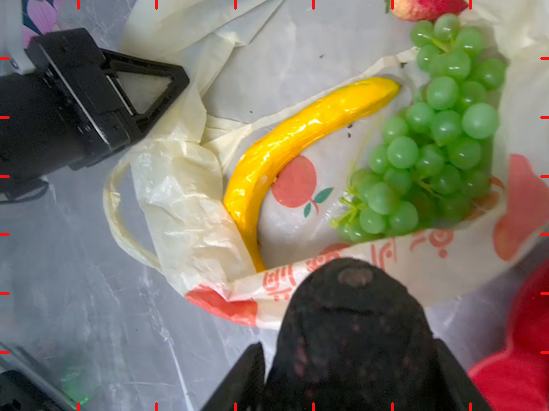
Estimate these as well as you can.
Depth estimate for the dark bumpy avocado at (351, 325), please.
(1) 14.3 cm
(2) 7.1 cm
(2)

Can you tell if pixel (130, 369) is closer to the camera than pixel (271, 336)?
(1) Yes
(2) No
(2)

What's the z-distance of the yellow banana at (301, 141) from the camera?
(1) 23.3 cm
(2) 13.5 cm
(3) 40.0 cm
(1)

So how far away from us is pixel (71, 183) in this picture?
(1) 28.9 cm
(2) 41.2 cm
(2)

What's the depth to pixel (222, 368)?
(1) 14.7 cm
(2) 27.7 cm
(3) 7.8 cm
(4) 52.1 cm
(2)

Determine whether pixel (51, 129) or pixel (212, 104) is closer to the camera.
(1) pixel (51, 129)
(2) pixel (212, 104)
(1)

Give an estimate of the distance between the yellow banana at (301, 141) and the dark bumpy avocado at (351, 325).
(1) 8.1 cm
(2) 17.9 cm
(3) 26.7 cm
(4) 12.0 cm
(2)

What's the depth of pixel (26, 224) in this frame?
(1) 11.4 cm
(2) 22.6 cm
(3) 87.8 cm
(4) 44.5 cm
(4)

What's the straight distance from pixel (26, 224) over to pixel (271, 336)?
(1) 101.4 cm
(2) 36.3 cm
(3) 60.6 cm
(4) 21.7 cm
(2)

